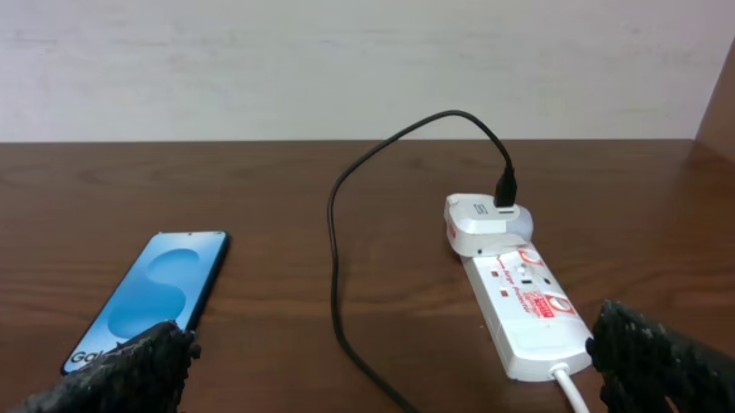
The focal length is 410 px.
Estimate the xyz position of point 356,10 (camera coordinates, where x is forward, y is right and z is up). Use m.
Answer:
(0.525, -0.013, 0.254)

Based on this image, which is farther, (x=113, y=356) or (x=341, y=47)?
(x=341, y=47)

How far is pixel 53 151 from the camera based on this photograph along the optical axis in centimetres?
57.2

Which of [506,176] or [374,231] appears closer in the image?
[506,176]

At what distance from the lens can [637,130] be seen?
61.5 cm

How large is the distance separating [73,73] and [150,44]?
0.381 ft

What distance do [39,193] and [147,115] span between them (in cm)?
16.8

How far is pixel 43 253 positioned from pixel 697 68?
2.742 feet

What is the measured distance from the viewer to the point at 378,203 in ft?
1.512

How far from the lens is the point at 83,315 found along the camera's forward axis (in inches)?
12.64

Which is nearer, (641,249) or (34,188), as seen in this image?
(641,249)

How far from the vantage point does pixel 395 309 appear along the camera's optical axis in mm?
325

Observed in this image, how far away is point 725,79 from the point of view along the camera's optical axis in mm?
567

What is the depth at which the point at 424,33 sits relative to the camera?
540mm

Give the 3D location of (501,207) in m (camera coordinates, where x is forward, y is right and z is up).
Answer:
(0.348, 0.115, 0.000)

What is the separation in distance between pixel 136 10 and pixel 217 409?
0.494 metres

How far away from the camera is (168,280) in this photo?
34.3 cm
